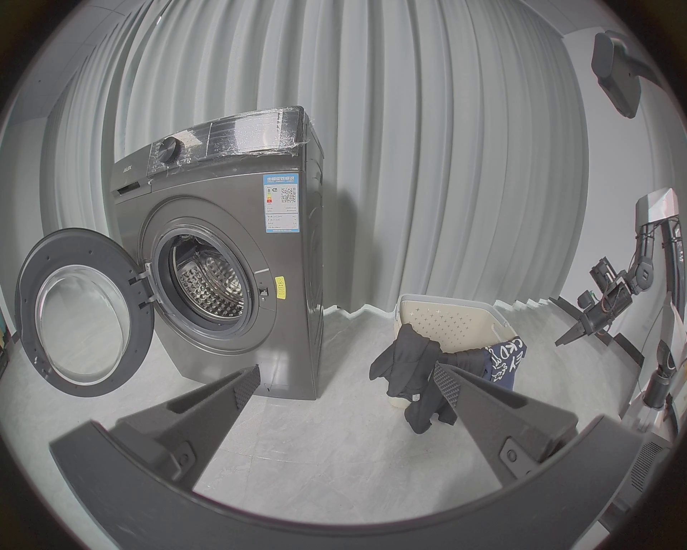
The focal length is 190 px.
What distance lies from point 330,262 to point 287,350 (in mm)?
584

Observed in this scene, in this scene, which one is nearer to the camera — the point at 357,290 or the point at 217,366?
the point at 217,366

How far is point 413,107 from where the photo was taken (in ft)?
2.14

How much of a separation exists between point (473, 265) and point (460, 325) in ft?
1.97

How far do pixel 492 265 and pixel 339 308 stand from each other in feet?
3.60

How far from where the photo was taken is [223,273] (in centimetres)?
70.9

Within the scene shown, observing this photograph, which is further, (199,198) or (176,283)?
(176,283)

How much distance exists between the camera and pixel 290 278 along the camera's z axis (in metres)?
0.39

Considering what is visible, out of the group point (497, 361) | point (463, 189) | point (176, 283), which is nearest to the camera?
point (497, 361)

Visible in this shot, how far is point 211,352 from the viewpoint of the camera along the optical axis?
19.37 inches

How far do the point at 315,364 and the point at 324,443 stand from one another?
0.27 metres

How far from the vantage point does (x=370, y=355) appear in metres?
0.84

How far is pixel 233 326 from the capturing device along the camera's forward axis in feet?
1.49

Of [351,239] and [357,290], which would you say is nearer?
[351,239]

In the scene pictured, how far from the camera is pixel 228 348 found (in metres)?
0.49

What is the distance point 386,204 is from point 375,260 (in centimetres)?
32.3

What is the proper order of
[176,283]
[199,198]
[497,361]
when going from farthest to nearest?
[176,283] → [497,361] → [199,198]

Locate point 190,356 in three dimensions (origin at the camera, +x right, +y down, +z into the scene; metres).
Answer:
(-0.544, 0.296, 0.513)

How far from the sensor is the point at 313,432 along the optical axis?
0.49m

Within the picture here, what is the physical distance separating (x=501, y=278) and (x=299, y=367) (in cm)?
137.8

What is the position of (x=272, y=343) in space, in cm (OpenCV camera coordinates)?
(-19.4, 19.0, 46.8)

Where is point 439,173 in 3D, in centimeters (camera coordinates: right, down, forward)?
(48.2, -50.2, 79.8)

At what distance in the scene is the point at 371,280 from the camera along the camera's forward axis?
3.674 feet
